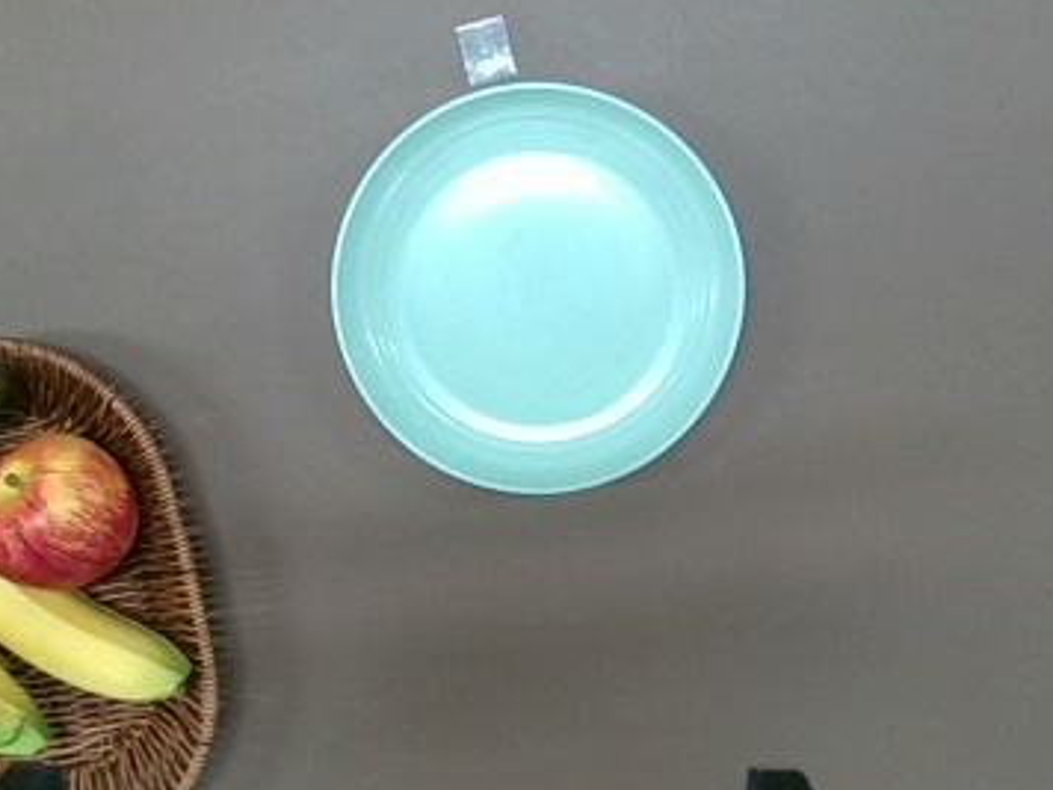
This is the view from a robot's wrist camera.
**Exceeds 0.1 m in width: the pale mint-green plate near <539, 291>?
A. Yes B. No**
A. Yes

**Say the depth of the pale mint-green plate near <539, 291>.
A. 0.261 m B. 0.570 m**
B. 0.570 m

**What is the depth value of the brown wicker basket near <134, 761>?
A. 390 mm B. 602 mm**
B. 602 mm

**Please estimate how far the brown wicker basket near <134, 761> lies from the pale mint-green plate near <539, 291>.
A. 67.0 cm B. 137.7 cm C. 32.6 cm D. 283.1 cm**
C. 32.6 cm

